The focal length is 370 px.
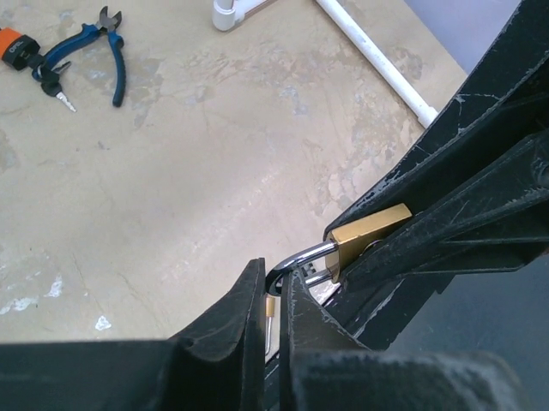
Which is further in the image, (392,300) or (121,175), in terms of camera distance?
(392,300)

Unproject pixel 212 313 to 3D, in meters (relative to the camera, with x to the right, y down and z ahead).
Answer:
(-0.015, 0.027, 0.093)

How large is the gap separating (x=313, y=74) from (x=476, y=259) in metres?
0.54

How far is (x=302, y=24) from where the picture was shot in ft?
2.12

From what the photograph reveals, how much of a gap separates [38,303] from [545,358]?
30.23 inches

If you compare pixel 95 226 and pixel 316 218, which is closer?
pixel 95 226

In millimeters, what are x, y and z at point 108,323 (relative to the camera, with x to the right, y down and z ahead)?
(-204, 145, 464)

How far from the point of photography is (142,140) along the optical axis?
52.9cm

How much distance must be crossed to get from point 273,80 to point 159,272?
34.6cm

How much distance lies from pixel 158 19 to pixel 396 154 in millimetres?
442

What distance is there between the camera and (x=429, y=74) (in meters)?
0.69

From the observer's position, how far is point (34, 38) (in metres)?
0.53

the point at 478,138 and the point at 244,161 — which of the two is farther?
the point at 244,161

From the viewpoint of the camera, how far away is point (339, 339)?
76mm

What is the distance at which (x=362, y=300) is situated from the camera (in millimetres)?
542

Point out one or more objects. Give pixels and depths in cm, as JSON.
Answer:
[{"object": "steel shackle", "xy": [306, 256], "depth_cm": 13.7}, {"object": "orange padlock", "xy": [11, 46], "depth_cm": 49.3}]

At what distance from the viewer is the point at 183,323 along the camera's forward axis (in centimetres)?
48.3

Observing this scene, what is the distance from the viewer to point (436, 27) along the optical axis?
2.378 ft
